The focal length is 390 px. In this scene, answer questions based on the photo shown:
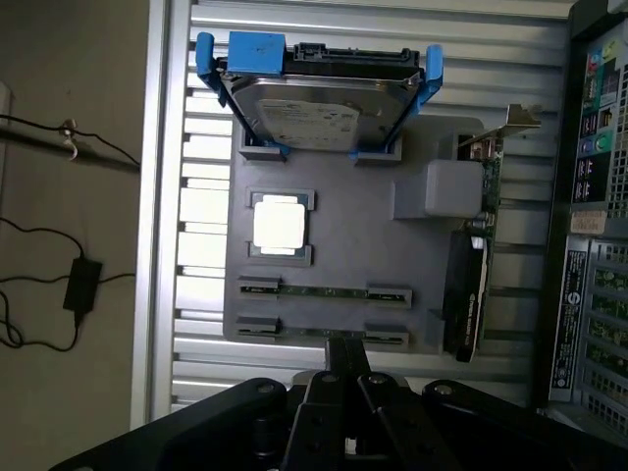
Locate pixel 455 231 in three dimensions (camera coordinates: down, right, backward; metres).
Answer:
(-0.007, 0.110, -0.297)

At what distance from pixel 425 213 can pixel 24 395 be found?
151.8 cm

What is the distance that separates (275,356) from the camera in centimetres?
34.7

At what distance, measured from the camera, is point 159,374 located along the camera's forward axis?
352mm

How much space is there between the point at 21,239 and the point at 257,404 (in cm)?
143.3

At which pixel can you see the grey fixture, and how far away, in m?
(343, 231), 0.334 m

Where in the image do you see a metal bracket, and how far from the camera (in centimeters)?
(517, 120), 21.2 centimeters

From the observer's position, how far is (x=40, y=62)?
3.905ft

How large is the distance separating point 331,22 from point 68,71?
120.0cm

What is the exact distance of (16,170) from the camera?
119.8cm

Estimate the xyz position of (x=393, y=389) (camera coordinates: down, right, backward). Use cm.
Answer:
(4.1, 2.2, -10.5)

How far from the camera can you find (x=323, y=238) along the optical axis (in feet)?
1.099

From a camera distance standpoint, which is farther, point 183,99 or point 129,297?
point 129,297

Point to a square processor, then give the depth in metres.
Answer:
[280, 223], 0.322 metres

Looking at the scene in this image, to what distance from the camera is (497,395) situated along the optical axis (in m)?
0.345

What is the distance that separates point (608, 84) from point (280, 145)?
253mm

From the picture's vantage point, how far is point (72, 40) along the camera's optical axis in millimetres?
1184

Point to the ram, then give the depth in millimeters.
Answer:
(324, 291), 334 millimeters

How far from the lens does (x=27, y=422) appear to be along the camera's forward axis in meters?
1.237

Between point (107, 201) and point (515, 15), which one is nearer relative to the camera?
point (515, 15)
